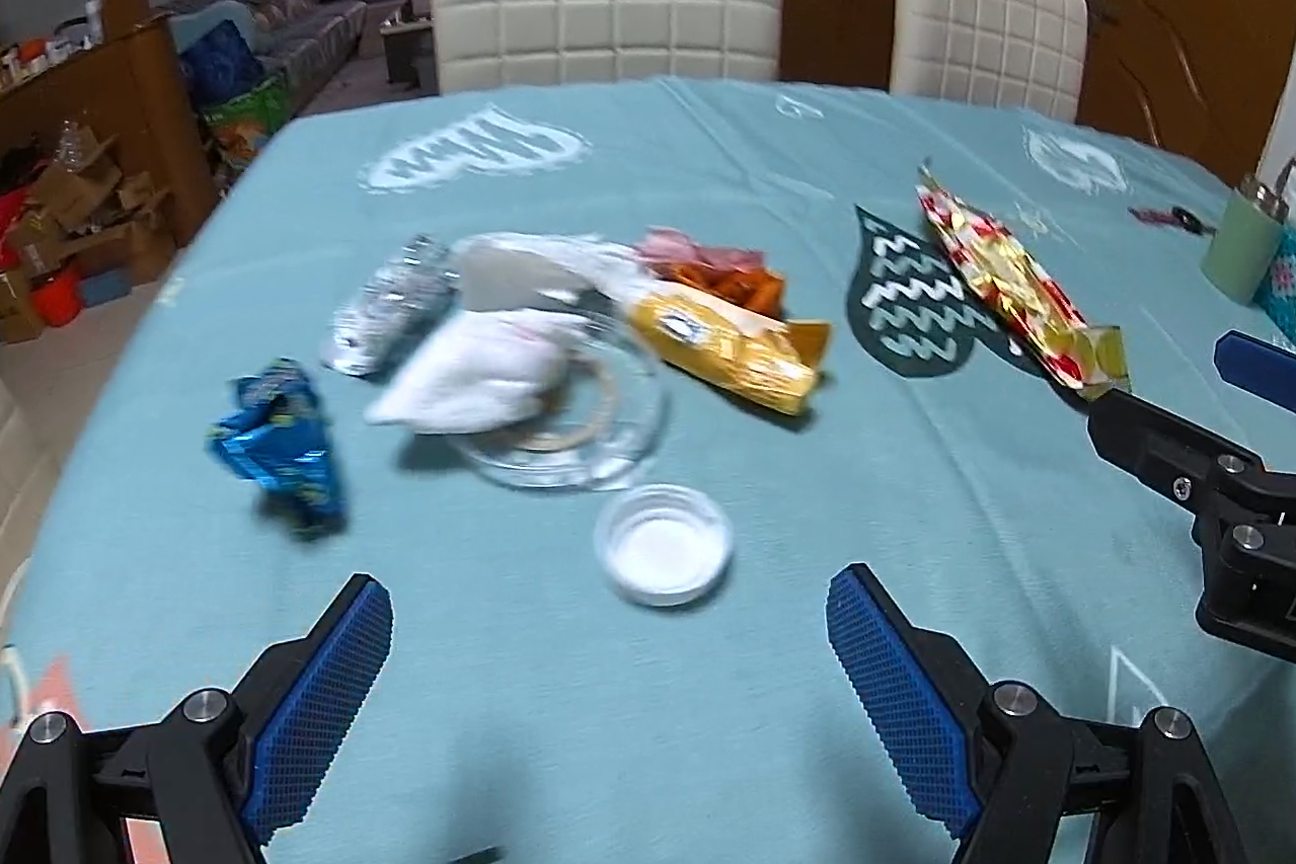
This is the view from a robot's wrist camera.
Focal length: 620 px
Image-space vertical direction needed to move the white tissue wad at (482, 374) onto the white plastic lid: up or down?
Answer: down
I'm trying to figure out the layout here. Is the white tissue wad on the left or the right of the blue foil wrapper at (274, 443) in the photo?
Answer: right
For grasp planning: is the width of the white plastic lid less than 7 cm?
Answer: yes
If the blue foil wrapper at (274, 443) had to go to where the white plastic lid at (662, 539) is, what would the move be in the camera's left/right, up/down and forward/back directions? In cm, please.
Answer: 13.0 right / 3.1 down / 1.3 forward
